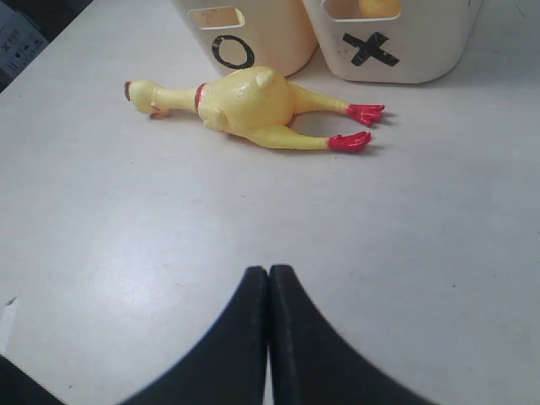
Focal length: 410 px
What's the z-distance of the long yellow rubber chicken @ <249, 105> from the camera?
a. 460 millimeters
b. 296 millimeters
a.
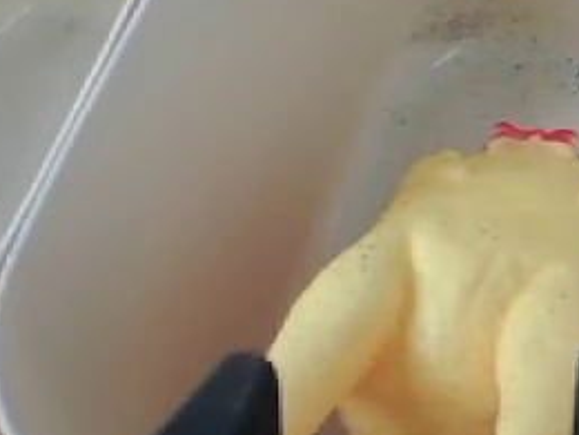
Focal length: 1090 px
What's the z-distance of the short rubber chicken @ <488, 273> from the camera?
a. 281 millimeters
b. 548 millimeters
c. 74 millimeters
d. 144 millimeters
a.
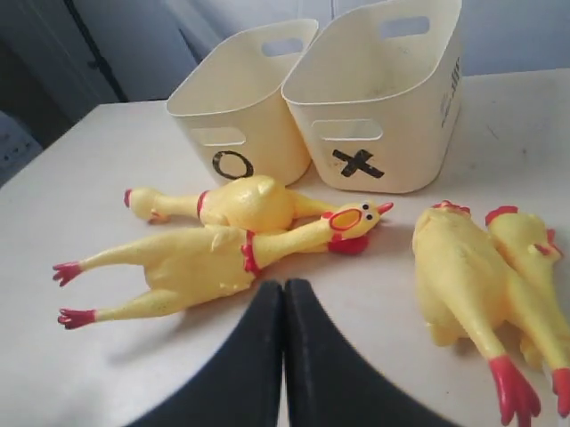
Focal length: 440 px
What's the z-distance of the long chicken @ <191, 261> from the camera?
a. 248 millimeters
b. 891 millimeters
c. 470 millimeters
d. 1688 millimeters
c.
